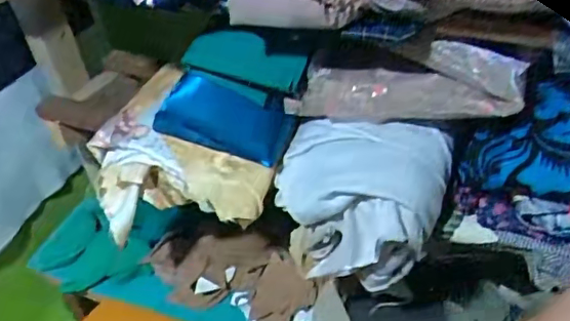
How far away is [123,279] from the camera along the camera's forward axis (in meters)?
0.934

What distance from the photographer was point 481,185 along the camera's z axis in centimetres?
58.0

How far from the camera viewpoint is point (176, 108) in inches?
25.71

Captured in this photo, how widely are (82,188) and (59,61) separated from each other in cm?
27.7

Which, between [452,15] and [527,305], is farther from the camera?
[527,305]

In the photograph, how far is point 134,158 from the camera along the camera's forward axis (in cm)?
70.2

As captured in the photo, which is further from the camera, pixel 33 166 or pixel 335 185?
pixel 33 166

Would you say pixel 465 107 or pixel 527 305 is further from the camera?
pixel 527 305

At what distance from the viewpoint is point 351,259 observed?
0.639 m

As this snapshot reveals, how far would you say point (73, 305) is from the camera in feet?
3.427

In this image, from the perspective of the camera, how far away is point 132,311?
78.9 cm

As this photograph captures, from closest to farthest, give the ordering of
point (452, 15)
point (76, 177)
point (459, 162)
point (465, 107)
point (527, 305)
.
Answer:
point (452, 15), point (465, 107), point (459, 162), point (527, 305), point (76, 177)

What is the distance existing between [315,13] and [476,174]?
0.230 m

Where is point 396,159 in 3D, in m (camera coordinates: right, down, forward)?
(0.116, -0.001, 0.599)

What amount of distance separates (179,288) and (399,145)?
468 mm

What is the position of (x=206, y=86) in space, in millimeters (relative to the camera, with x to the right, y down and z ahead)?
(-88, -83, 647)

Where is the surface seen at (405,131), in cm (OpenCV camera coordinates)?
(12.7, -3.0, 60.7)

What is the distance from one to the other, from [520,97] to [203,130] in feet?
1.126

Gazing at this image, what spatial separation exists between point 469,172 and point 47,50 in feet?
2.245

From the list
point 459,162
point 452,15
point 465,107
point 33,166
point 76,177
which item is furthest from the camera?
point 76,177

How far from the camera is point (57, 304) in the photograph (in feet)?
3.394

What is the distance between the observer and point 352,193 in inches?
23.17

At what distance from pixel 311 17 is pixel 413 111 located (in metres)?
0.146
